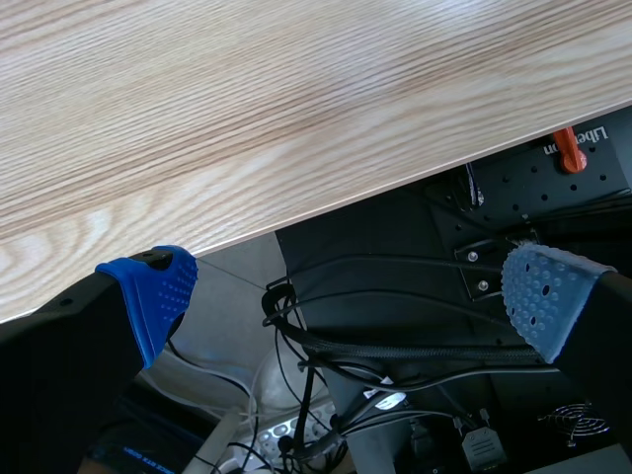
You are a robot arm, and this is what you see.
Pixel column 130, row 262 vs pixel column 464, row 307, which is nearer the lens?
pixel column 130, row 262
Between pixel column 559, row 267 and pixel column 130, row 262, how far is it, in inches?
3.9
distance camera pixel column 471, row 425
Report lengths in inches.
13.0
Please tell me the depth of pixel column 488, row 284 as seen from the camera. Report lengths in inches.
14.5
Let me know the depth of pixel column 356, row 422. Report lengths in inches.
15.1
Can you see whether pixel column 441, row 75 or pixel column 559, row 267 is farther from the camera?
pixel column 441, row 75
